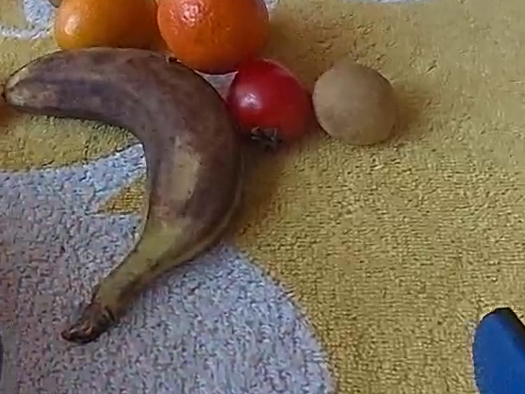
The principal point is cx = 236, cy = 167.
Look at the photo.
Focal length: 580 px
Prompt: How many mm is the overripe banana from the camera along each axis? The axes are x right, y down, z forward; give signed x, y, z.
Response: (-29, -20, 196)

